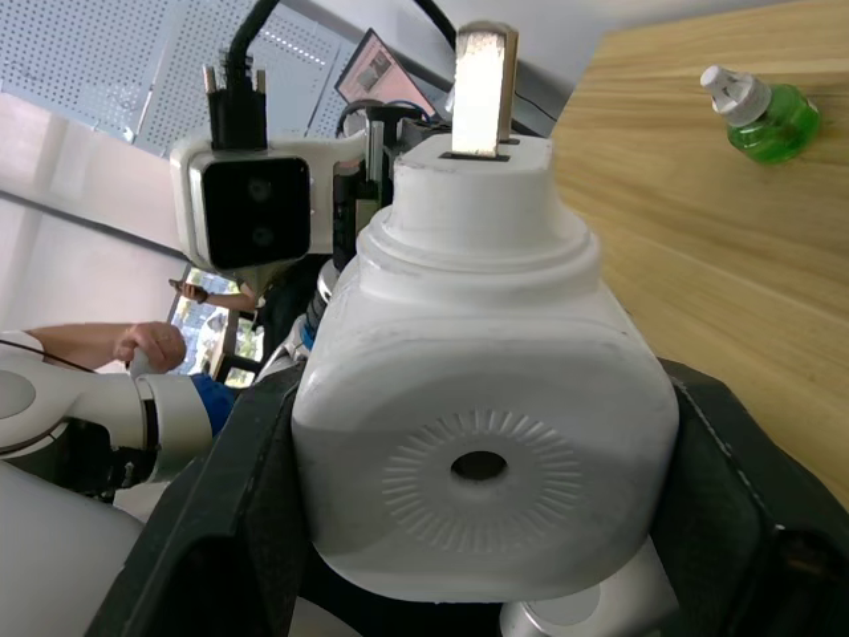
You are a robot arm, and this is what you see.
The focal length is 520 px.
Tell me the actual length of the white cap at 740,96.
45 millimeters
